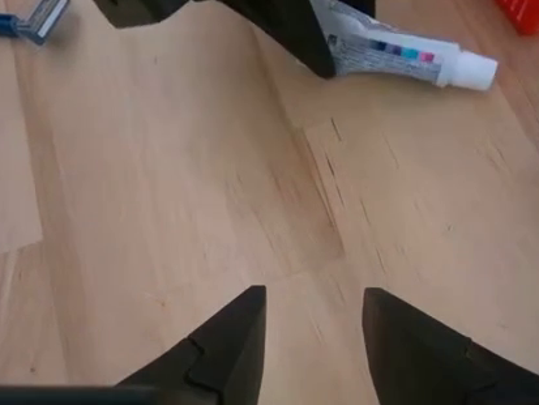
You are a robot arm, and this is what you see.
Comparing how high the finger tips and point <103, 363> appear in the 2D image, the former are higher.
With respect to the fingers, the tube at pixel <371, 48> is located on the right.
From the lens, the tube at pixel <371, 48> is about 216 mm away.
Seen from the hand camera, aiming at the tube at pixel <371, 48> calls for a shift up.
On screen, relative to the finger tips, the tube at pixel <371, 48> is higher.
